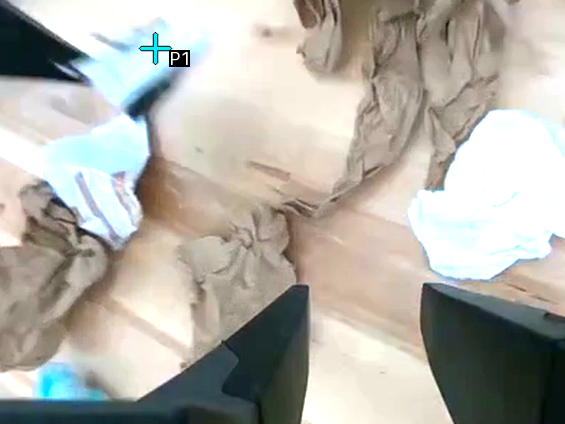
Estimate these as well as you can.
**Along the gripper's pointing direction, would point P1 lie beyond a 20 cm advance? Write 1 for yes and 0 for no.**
0

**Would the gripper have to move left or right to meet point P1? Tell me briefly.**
Point P1? left.

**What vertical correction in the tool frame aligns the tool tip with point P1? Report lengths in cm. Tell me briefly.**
That's 5.5 cm up, gripper frame.

